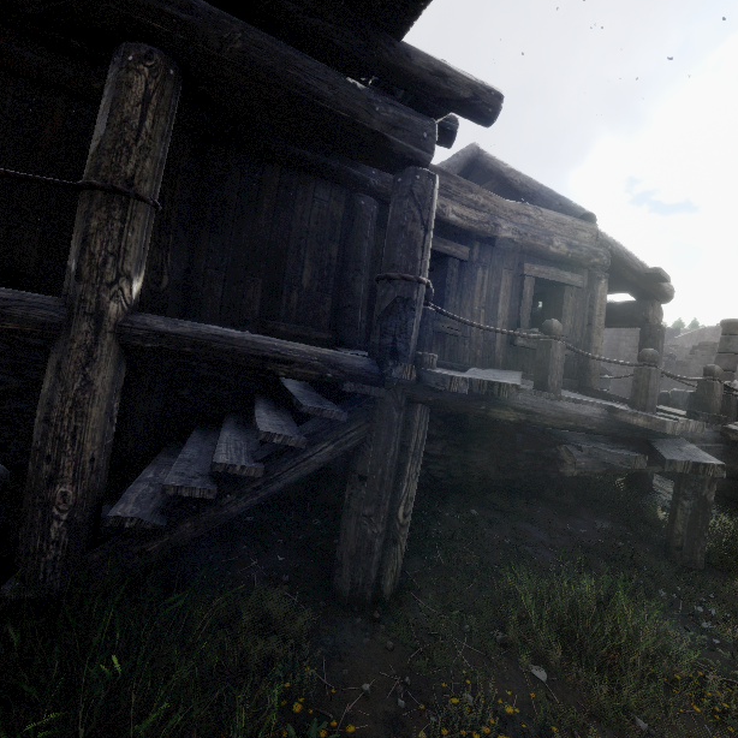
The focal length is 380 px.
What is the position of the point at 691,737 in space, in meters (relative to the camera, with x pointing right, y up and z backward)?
(2.17, -2.47, -2.57)

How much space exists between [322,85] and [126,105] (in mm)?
1419

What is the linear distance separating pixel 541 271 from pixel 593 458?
3.70 meters

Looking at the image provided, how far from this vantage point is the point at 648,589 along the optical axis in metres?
4.33

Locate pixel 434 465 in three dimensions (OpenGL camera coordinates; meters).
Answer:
(1.06, -1.57, -6.21)

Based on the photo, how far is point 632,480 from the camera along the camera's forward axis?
812 cm

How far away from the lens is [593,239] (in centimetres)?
711

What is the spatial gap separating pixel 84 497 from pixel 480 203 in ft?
20.7

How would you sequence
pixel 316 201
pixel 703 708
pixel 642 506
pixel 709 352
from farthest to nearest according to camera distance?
pixel 709 352
pixel 642 506
pixel 316 201
pixel 703 708

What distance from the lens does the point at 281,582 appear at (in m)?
3.18

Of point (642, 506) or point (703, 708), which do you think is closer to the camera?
point (703, 708)

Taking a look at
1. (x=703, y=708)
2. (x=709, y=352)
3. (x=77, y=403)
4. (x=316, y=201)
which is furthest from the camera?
(x=709, y=352)

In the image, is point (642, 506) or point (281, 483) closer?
point (281, 483)

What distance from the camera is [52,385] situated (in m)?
2.53

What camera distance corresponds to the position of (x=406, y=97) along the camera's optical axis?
3667 millimetres

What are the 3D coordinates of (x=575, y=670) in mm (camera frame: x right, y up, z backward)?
(1539, -2250, -2856)

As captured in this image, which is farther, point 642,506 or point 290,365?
point 642,506

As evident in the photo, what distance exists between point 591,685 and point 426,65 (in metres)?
5.06

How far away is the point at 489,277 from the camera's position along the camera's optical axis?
21.1ft

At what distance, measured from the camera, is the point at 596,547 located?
17.4ft

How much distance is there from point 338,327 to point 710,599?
5530 mm

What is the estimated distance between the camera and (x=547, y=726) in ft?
8.13

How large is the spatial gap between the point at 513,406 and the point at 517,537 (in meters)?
2.37
